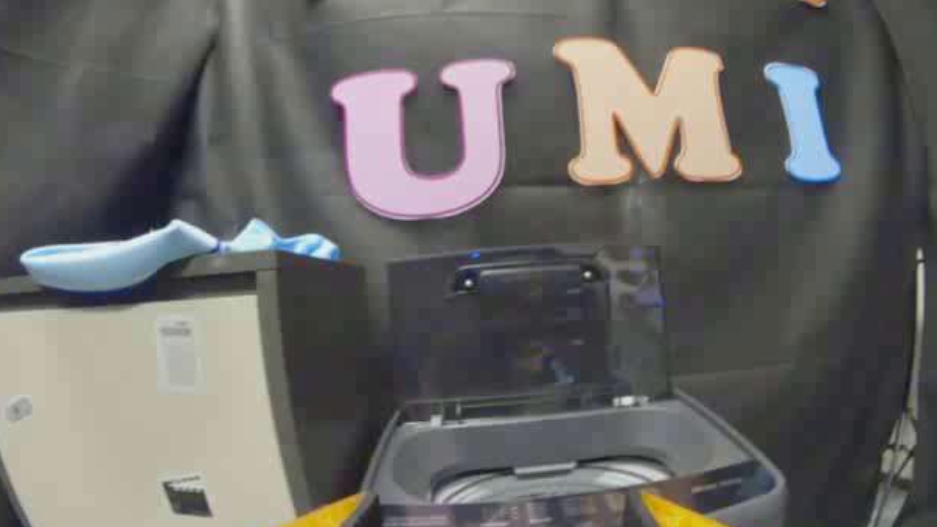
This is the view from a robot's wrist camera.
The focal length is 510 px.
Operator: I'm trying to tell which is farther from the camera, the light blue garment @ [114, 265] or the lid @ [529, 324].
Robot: lid
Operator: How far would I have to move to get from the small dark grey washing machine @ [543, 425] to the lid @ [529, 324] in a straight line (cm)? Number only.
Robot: 14.3
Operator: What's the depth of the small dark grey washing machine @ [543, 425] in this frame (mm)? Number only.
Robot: 602
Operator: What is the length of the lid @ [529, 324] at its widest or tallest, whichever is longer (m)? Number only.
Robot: 0.337
